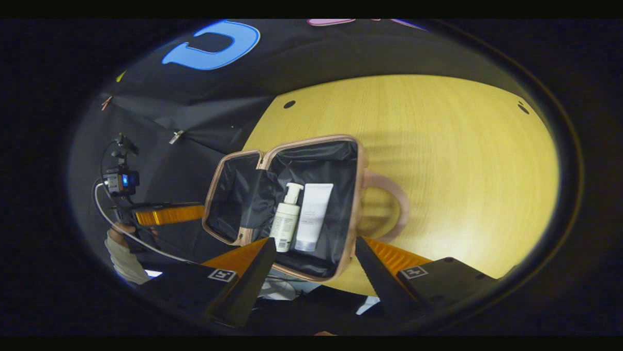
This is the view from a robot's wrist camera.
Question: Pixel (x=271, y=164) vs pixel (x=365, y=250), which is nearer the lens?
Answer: pixel (x=365, y=250)

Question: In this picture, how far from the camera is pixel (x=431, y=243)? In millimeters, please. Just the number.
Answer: 174

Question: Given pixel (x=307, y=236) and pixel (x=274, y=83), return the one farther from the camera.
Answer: pixel (x=274, y=83)

